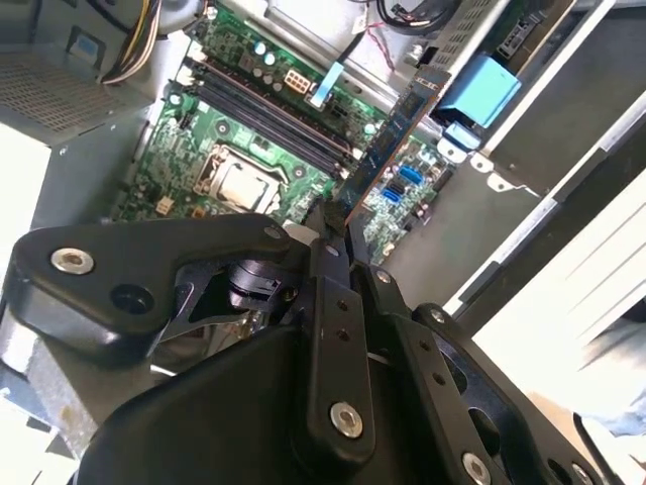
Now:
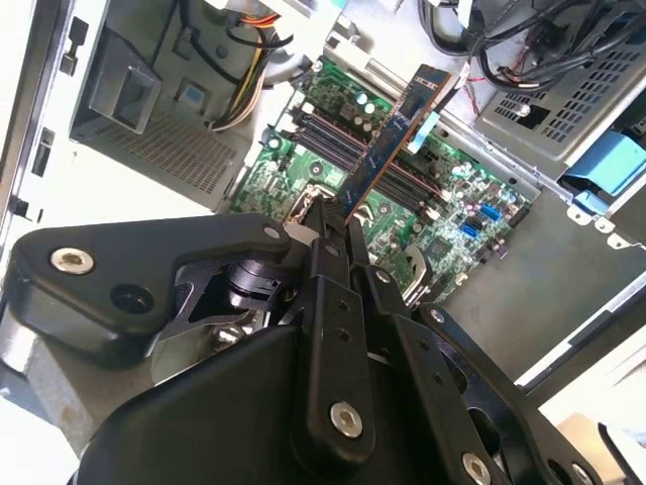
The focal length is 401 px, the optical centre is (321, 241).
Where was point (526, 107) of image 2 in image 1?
[418, 47]
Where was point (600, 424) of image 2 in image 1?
[575, 415]
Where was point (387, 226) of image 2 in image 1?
[304, 191]
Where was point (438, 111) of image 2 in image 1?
[341, 61]
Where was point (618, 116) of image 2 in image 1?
[483, 38]
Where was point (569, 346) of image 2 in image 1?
[460, 303]
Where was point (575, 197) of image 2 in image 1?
[446, 130]
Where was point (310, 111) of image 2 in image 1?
[202, 60]
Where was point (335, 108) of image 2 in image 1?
[235, 60]
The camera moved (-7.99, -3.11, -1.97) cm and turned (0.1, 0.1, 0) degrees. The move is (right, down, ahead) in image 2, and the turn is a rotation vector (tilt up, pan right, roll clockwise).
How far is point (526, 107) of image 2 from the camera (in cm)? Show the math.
In image 1: (418, 47)
Lens distortion: small
Corrected for the turn = (418, 47) rotated by (-0.1, -0.1, 0) degrees = (417, 48)
Disparity in x = 417 − 526 = -109 px
Pixels from centre = 417 − 321 = 96 px
Depth = (focal length × move right − pixels from centre × move ahead) / disparity = (401 × (-7.99) − 96 × (-1.97)) / (-109) = (-3203.99 − (-189.12)) / (-109) = -3014.87 / (-109) = 27.7 cm
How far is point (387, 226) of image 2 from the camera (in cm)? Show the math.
In image 1: (304, 191)
Lens distortion: small
Corrected for the turn = (304, 191) rotated by (-0.1, -0.1, 0) degrees = (303, 192)
Disparity in x = 303 − 387 = -84 px
Pixels from centre = 303 − 321 = -18 px
Depth = (focal length × move right − pixels from centre × move ahead) / disparity = (401 × (-7.99) − (-18) × (-1.97)) / (-84) = (-3203.99 − 35.46) / (-84) = -3239.45 / (-84) = 38.6 cm
